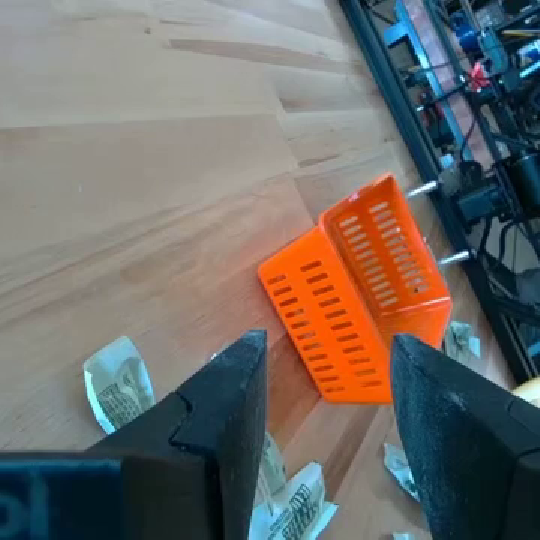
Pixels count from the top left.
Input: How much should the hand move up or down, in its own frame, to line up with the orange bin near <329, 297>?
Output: down 4.1 cm
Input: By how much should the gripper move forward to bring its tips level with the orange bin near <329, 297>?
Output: 13.4 cm
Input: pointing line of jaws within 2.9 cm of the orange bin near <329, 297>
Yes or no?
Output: no
